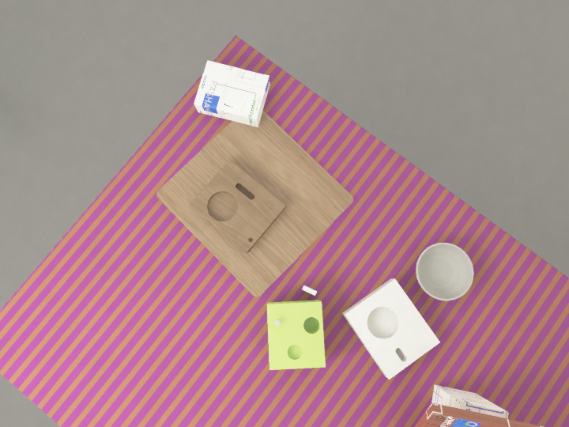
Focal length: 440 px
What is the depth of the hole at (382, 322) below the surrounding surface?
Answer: Approximately 18 mm
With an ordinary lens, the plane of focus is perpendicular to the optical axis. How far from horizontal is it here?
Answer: Approximately 9°
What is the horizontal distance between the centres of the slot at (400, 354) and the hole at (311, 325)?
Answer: Approximately 153 mm
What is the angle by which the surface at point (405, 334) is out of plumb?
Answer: Approximately 90°
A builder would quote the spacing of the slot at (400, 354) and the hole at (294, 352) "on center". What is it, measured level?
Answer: Approximately 172 mm
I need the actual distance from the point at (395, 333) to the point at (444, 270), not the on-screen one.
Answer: Approximately 141 mm
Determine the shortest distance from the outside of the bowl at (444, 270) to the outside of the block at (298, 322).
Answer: Approximately 164 mm
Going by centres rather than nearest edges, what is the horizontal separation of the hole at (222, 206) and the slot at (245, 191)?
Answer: Approximately 46 mm
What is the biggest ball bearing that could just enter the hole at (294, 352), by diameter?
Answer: Approximately 23 mm
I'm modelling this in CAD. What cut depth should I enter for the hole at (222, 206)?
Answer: Approximately 9 mm
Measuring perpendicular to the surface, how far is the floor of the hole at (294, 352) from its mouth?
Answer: Approximately 8 mm
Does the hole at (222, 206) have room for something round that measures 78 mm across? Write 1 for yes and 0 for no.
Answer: 0
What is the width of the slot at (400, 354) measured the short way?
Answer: Approximately 10 mm
